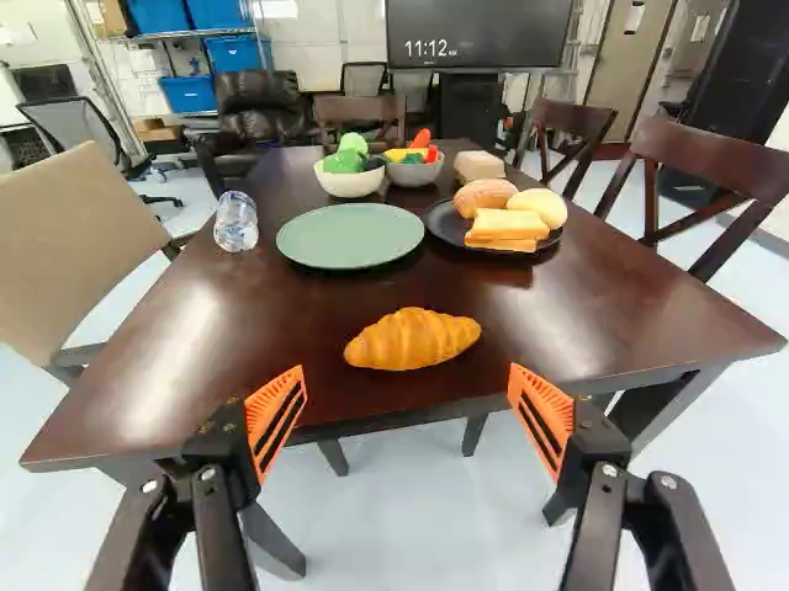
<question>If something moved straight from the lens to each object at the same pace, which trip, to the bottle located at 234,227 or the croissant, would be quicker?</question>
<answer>the croissant</answer>
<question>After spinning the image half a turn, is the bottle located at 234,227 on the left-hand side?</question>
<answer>no</answer>
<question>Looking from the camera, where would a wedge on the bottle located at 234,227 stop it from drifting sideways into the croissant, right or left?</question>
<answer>right</answer>
